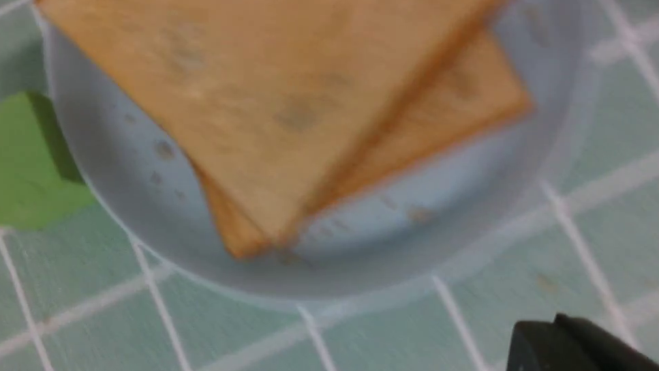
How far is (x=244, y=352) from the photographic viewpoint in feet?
0.718

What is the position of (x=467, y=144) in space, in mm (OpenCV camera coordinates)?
(48, -14, 220)

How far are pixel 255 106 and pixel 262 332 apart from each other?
8.1 centimetres

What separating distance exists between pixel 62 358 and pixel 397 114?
15.2 centimetres

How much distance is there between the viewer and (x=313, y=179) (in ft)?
0.636

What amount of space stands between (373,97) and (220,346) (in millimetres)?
104

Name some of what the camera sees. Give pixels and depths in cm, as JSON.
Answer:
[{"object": "green cube", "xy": [9, 158], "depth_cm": 21.0}, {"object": "stacked toast", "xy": [282, 63], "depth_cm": 20.0}]

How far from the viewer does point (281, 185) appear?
0.637 ft

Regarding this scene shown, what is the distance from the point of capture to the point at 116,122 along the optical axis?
0.750ft

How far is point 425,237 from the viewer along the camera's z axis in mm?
217

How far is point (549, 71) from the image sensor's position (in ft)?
0.717

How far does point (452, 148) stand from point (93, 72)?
0.134 m

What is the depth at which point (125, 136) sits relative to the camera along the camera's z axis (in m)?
0.228

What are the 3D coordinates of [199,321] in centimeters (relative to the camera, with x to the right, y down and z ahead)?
(-4.8, 5.0, 22.3)

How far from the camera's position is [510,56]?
0.220 meters
